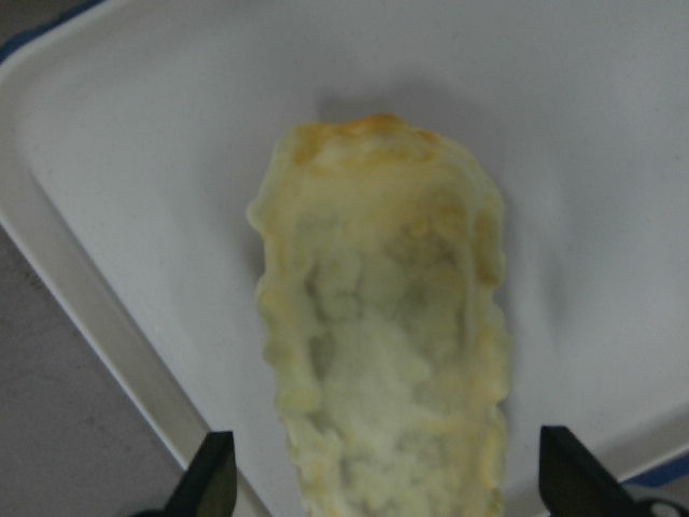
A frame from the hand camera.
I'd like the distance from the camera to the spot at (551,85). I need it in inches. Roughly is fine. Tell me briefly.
6 inches or so.
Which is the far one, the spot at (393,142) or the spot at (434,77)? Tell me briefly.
The farther one is the spot at (434,77).
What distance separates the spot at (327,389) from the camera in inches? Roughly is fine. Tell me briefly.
Estimated at 5 inches.
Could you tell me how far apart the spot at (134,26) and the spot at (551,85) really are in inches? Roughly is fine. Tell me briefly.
Best guess: 5 inches.
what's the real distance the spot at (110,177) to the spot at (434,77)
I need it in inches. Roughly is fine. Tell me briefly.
Somewhere around 4 inches.
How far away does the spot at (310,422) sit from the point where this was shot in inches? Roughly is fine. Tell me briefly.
Around 5 inches.
